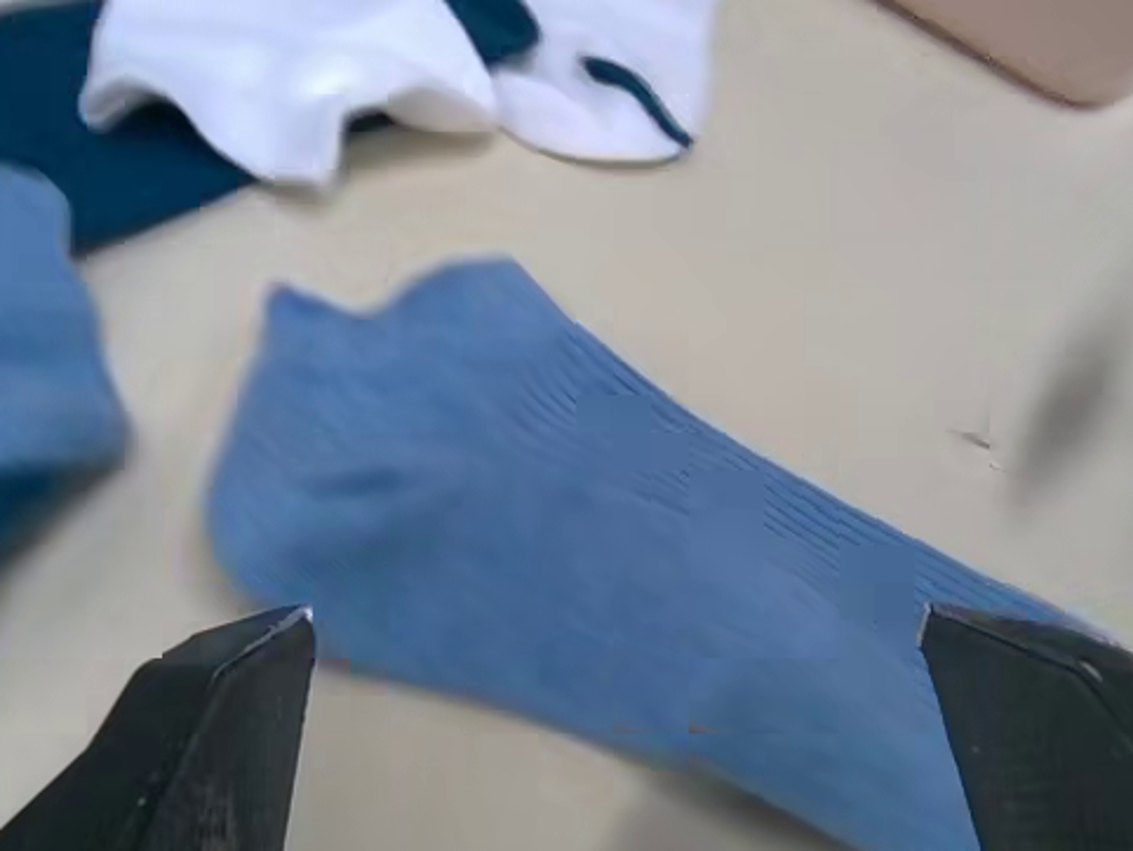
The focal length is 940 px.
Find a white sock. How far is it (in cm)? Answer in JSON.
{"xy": [269, 64], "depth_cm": 21.7}
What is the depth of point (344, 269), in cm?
19.8
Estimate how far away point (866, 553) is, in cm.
17.5
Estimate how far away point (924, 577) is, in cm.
17.5
